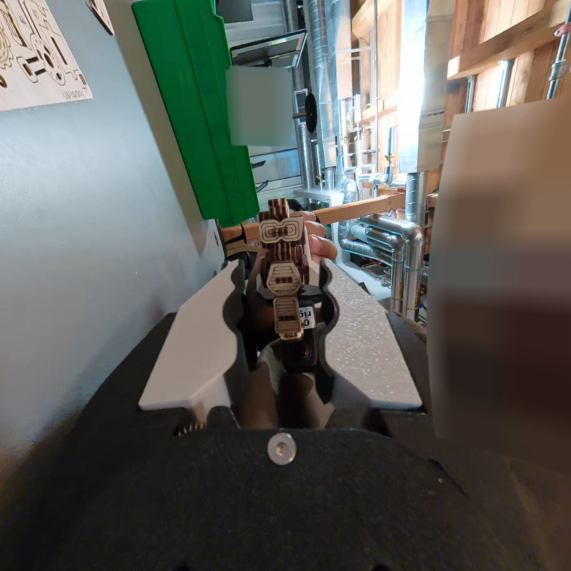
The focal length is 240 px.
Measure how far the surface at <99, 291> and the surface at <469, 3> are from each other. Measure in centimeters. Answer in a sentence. The estimated distance from the surface at <469, 3> to the surface at <99, 291> is 405.7 centimeters.
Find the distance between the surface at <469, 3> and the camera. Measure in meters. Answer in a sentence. The distance between the lens and the surface at <469, 3> is 2.362 meters.
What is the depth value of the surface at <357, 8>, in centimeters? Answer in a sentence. The estimated depth of the surface at <357, 8> from the camera is 371.8 centimeters.
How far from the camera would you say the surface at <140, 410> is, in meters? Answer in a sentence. The surface at <140, 410> lies at roughly 0.061 meters from the camera.
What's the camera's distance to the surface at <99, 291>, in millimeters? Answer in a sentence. The surface at <99, 291> has a depth from the camera of 105 millimeters.
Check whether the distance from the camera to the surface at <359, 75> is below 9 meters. yep
